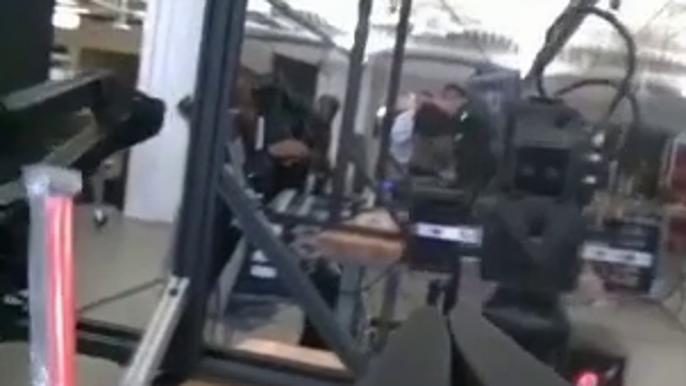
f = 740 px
What's the distance from my viewpoint to the spot at (141, 325) in mm? ~878 mm
Can you tell how far the spot at (210, 107) is from the camera in mm? ~753 mm
Camera-to-spot at (573, 119) range in mm? ~607 mm
The spot at (573, 119) from the spot at (223, 348), distance in mm? ~468 mm
Let me know the depth of the spot at (335, 380). Give it in mm. ~811 mm
Can you estimate how far the spot at (210, 107) is from the spot at (475, 334) in mm? ~683 mm
